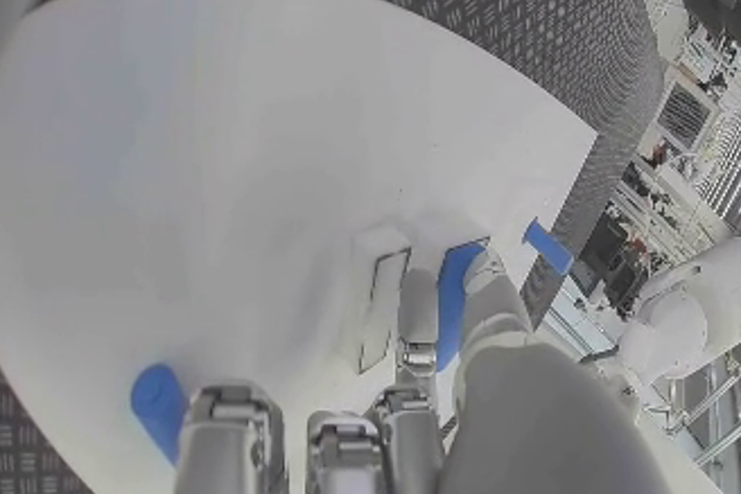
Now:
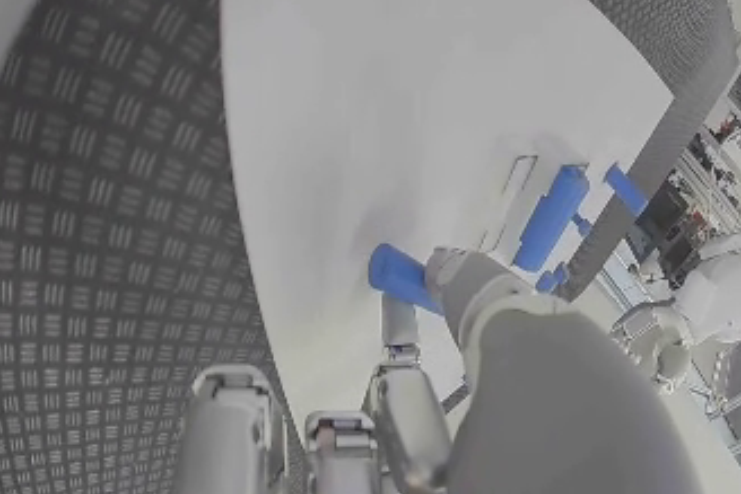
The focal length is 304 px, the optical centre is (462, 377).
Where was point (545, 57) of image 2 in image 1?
[406, 127]
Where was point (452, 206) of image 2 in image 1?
[316, 335]
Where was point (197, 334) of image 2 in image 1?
out of view
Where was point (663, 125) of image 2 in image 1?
[589, 166]
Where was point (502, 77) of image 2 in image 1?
[342, 171]
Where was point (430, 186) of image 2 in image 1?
[275, 326]
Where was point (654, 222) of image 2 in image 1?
[596, 255]
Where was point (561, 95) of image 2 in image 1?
[443, 167]
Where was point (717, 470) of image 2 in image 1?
[685, 486]
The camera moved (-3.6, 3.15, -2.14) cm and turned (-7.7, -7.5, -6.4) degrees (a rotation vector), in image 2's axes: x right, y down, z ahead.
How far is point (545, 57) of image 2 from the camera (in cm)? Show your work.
Same point in image 1: (406, 127)
Lens distortion: too large to triangulate
Depth by eye ≈ 10.2 cm
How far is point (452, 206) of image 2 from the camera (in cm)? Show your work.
Same point in image 1: (316, 335)
Lens distortion: too large to triangulate
Depth by eye ≈ 13.7 cm
